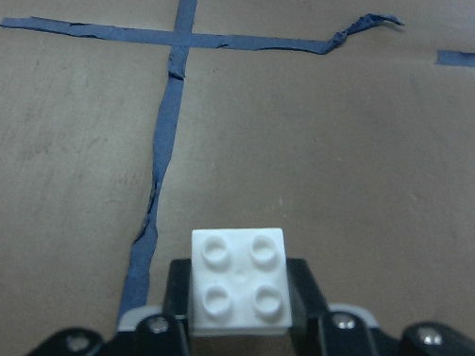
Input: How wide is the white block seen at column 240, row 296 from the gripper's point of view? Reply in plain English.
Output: A gripper closing on the white block seen at column 240, row 296 needs an opening of about 3.1 centimetres.
